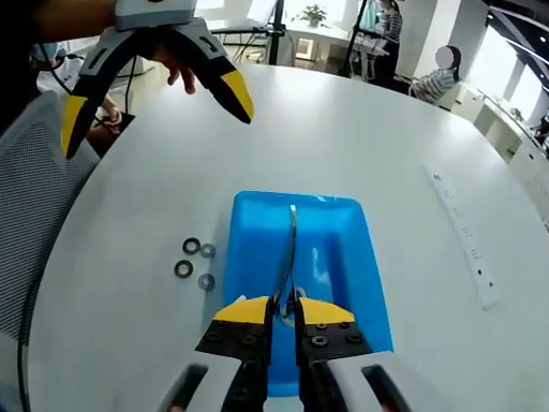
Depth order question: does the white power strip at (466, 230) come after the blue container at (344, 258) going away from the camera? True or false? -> true
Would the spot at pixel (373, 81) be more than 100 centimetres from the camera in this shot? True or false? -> true
